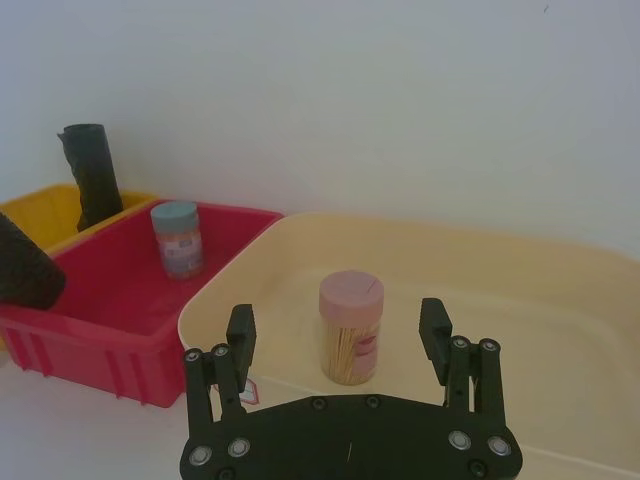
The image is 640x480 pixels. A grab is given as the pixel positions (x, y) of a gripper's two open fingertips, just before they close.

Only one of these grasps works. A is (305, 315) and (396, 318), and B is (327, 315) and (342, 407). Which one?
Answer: A

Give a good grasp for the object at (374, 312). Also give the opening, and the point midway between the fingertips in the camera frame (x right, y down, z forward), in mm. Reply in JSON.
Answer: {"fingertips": [[306, 316], [395, 321]], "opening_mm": 71, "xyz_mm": [23, 63, 315]}

